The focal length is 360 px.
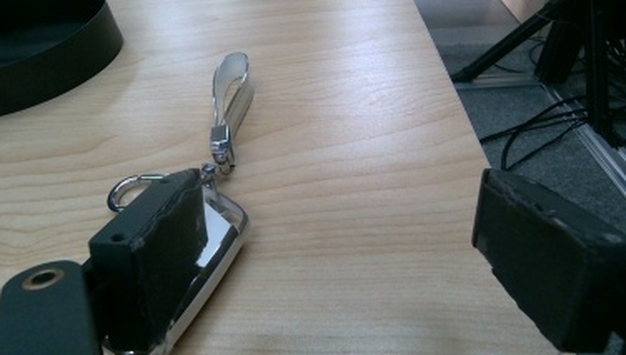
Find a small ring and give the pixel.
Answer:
[125, 190]

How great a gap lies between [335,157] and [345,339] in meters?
0.086

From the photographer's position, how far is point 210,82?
24.0 cm

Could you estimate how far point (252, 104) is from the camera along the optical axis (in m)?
0.218

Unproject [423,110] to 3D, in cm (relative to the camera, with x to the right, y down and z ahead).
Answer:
(6.0, -3.6, 19.6)

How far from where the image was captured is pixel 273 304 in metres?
0.129

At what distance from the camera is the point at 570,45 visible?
1208mm

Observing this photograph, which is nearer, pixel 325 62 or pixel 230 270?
pixel 230 270

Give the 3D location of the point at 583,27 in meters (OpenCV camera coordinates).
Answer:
(0.845, -0.469, 1.117)

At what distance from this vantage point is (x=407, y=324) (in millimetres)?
119

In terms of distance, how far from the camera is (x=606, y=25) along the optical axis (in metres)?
1.089

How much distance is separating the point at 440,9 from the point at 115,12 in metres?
1.854

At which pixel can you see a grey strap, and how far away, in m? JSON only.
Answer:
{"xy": [233, 87], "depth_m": 0.229}

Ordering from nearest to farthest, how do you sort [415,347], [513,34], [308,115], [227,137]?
[415,347] → [227,137] → [308,115] → [513,34]

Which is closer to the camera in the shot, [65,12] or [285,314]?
[285,314]

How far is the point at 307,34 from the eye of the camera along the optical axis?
278 millimetres

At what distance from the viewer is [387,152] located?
17.6 centimetres

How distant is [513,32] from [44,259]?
144.0 cm

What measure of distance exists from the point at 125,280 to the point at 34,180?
0.551 feet

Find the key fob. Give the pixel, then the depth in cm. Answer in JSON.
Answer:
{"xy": [223, 245], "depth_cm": 13.4}
